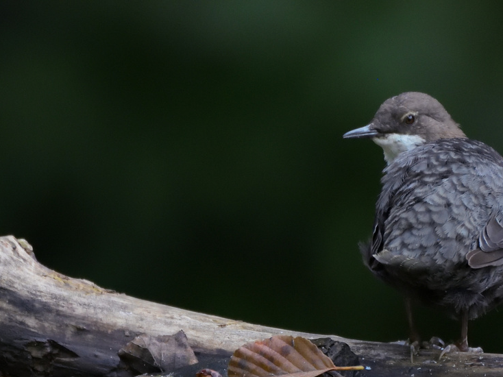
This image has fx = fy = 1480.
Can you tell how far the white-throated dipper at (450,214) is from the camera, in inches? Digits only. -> 30.5
